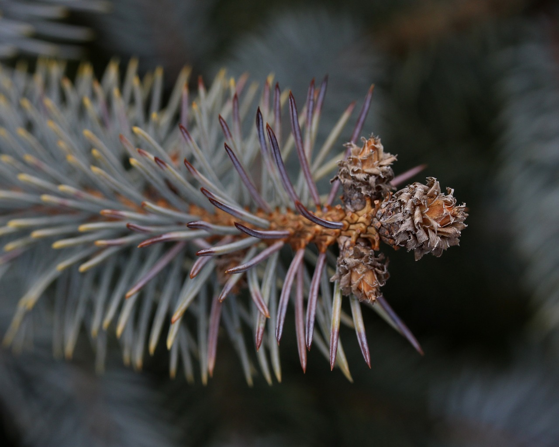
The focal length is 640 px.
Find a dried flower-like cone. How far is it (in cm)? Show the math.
Location: (422, 219)
Endpoints: (378, 220), (467, 216)
Apparent span = √((467 - 378)² + (220 - 216)²) = 89 px
Real span ≈ 1.2 cm
Distance from the camera = focal length × real span / apparent span = 640 × 1.2 / 89 = 8.6 cm
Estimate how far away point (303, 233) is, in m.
0.106
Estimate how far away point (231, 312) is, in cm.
12.1
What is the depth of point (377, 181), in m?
0.098
